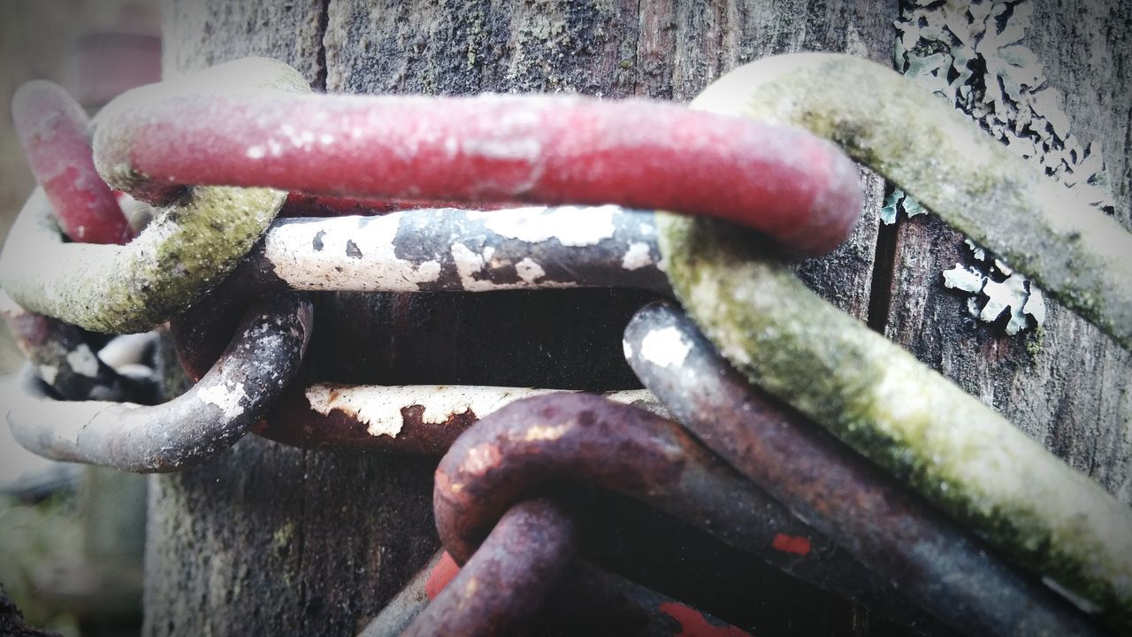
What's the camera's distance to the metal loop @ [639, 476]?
2.3 inches

